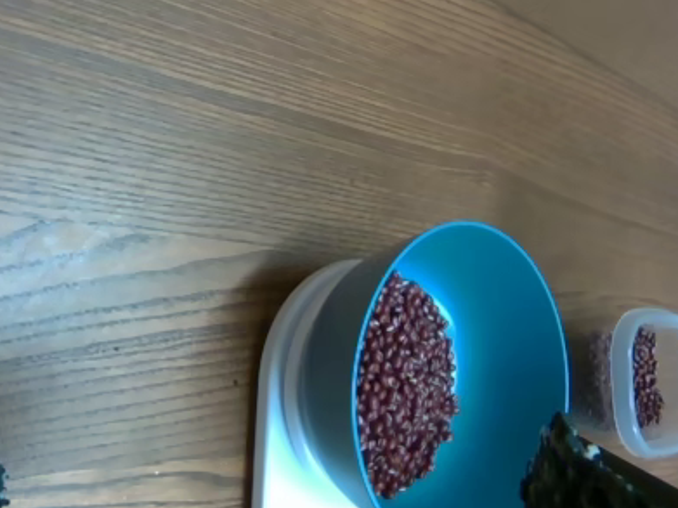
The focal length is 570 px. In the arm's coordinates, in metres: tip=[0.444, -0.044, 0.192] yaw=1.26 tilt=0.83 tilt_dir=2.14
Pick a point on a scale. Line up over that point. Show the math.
Scale: at (292, 413)
Where the gripper would land: (25, 382)
Offset right in the picture ≈ 0.125 m
Offset up in the picture ≈ -0.018 m
Picture right, in the arm's axes = (cos(yaw), sin(yaw)) = (cos(1.26), sin(1.26)) = (0.306, 0.952)
Picture up, in the arm's axes = (-sin(yaw), cos(yaw)) = (-0.952, 0.306)
Move = offset right × picture right + offset up × picture up = 0.125 × (0.306, 0.952) + (-0.018) × (-0.952, 0.306) = (0.055, 0.113) m
Goal = tip + move = (0.444, -0.044) + (0.055, 0.113) = (0.499, 0.069) m
Distance to move = √(0.055² + 0.113²) = 0.126 m
Lined up already (within 0.02 m)? 0.126 ≥ 0.02, so no
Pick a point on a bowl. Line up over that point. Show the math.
Bowl: at (508, 342)
Where the gripper would land: (25, 382)
Offset right in the picture ≈ 0.261 m
Offset up in the picture ≈ 0.021 m
Picture right, in the arm's axes = (cos(yaw), sin(yaw)) = (cos(1.26), sin(1.26)) = (0.306, 0.952)
Picture up, in the arm's axes = (-sin(yaw), cos(yaw)) = (-0.952, 0.306)
Move = offset right × picture right + offset up × picture up = 0.261 × (0.306, 0.952) + 0.021 × (-0.952, 0.306) = (0.060, 0.255) m
Goal = tip + move = (0.444, -0.044) + (0.060, 0.255) = (0.504, 0.211) m
Distance to move = √(0.060² + 0.255²) = 0.262 m
Lined up already (within 0.02 m)? 0.262 ≥ 0.02, so no
